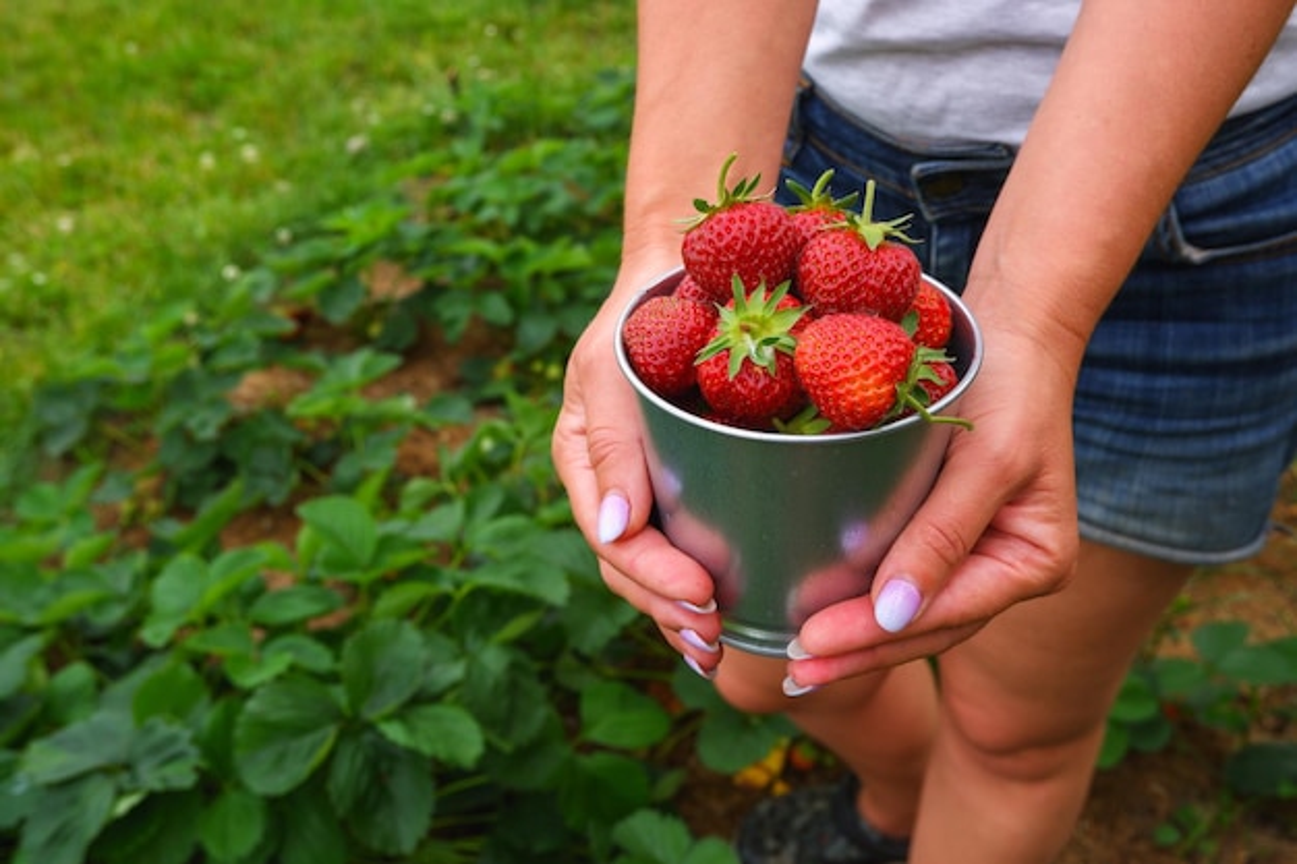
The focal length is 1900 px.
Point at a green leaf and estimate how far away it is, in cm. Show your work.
Pixel: (284, 734)
Edge pixels: (249, 788), (318, 684)
Size in pixels = sqrt((318 - 249)^2 + (788 - 684)^2) = 125 px
Actual size ≈ 6.4 cm
Depth = focal length * actual size / size in pixels = 1900 * 6.4 / 125 = 97.3 cm
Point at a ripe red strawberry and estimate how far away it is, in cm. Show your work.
Pixel: (738, 239)
Edge pixels: (695, 280), (775, 204)
Size in pixels = sqrt((775 - 695)^2 + (280 - 204)^2) = 110 px
Actual size ≈ 3.8 cm
Depth = focal length * actual size / size in pixels = 1900 * 3.8 / 110 = 65.6 cm
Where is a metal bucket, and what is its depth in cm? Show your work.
Pixel: (790, 498)
Edge pixels: (670, 539), (952, 427)
Size in pixels = sqrt((952 - 670)^2 + (539 - 427)^2) = 303 px
Actual size ≈ 10.5 cm
Depth = focal length * actual size / size in pixels = 1900 * 10.5 / 303 = 65.8 cm
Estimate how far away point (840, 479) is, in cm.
63.6
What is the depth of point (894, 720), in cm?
98.6
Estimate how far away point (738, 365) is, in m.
0.626
